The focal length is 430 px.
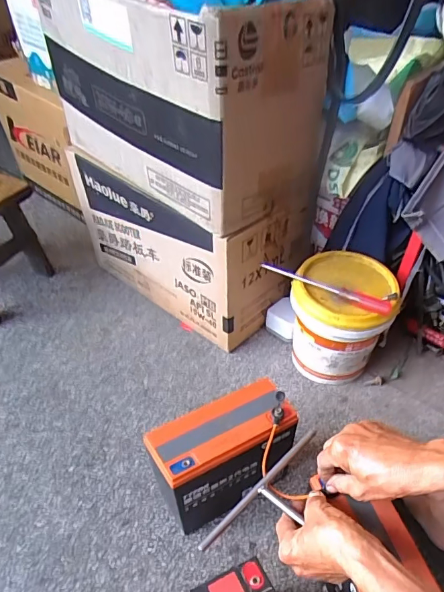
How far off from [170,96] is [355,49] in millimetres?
279

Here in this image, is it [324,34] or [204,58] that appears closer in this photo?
[204,58]

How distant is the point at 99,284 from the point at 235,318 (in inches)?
14.54

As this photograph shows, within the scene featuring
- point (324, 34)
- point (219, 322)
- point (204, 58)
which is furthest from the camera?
point (219, 322)

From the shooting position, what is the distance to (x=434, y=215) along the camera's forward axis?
700mm

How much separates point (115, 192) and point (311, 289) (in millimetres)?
397

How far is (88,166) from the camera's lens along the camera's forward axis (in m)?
0.91

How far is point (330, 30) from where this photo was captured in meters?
0.70

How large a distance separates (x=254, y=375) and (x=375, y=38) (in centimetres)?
53.3

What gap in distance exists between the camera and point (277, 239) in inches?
31.75

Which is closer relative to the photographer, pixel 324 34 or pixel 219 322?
pixel 324 34

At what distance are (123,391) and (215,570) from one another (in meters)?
0.37

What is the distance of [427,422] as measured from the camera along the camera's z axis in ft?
2.33

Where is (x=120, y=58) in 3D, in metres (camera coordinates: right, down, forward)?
(-0.123, -0.280, 0.708)

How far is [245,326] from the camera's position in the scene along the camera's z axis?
0.85 metres

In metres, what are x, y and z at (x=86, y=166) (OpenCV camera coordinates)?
(-0.233, -0.197, 0.914)

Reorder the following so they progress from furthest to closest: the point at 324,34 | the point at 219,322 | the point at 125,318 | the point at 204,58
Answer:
the point at 125,318
the point at 219,322
the point at 324,34
the point at 204,58

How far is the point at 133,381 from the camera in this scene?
79.6 centimetres

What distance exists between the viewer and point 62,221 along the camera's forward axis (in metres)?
1.26

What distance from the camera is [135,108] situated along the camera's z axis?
0.72 m

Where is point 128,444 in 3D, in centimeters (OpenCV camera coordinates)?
(-15.3, 25.4, 68.4)

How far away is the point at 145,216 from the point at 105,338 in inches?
9.38

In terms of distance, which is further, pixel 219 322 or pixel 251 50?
pixel 219 322
